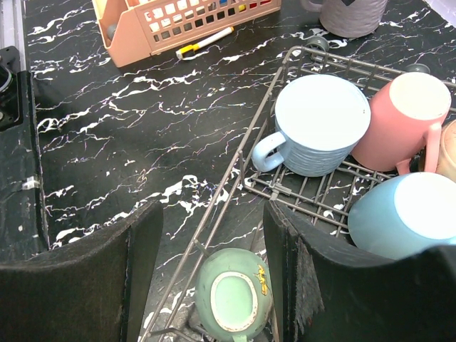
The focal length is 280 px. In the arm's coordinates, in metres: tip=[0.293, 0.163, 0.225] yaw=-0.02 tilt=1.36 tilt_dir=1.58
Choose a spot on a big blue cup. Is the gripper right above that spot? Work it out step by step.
Big blue cup: pixel (404, 217)
Going straight down, the gripper lands at: (232, 257)
Gap right in the picture ≈ 0.148 m
Gap up in the picture ≈ 0.019 m
Picture right, in the arm's axes = (cos(yaw), sin(yaw)) = (cos(-0.02), sin(-0.02)) = (1.000, -0.020)
Picture up, in the arm's axes = (-sin(yaw), cos(yaw)) = (0.020, 1.000)
Move = gap right × picture right + gap up × picture up = 0.148 × (1.000, -0.020) + 0.019 × (0.020, 1.000) = (0.148, 0.016) m
Goal = tip + move = (0.293, 0.163) + (0.148, 0.016) = (0.441, 0.179) m
Distance to move = √(0.148² + 0.016²) = 0.149 m
Lined up (within 0.02 m)? 0.149 ≥ 0.02, so no
